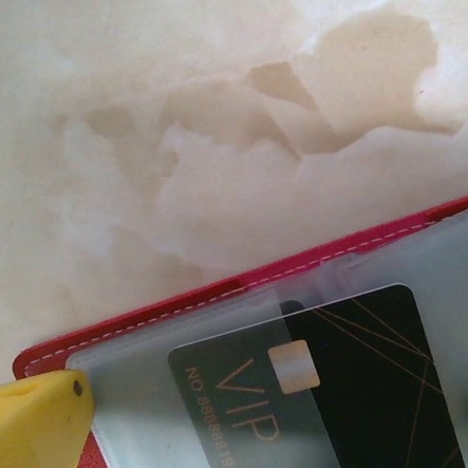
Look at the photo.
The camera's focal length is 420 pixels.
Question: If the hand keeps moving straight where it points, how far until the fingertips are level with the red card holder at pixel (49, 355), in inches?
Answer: 0.3in

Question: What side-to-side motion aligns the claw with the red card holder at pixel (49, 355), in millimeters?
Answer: left: 56mm

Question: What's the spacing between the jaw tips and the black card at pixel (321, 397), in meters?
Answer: 0.010m

